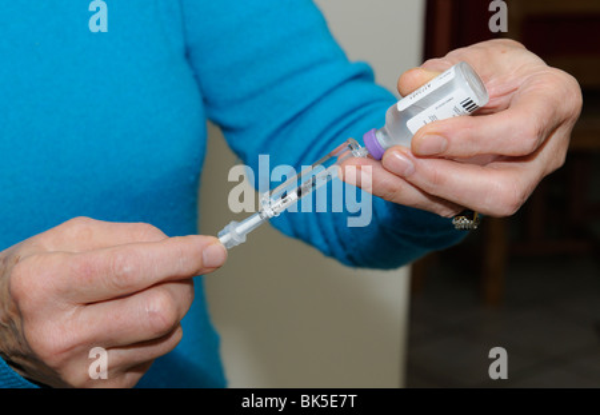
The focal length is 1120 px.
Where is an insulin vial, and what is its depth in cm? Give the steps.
Location: (428, 107)
Opposite edges: (366, 146), (479, 78)
Size in pixels = sqrt((479 - 366)^2 + (146 - 78)^2) = 132 px
True size: about 5.1 cm
Distance = focal length * true size / size in pixels = 1120 * 5.1 / 132 = 43.3 cm
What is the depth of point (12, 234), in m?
0.498
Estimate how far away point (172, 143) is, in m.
0.525
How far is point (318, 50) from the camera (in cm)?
56.0
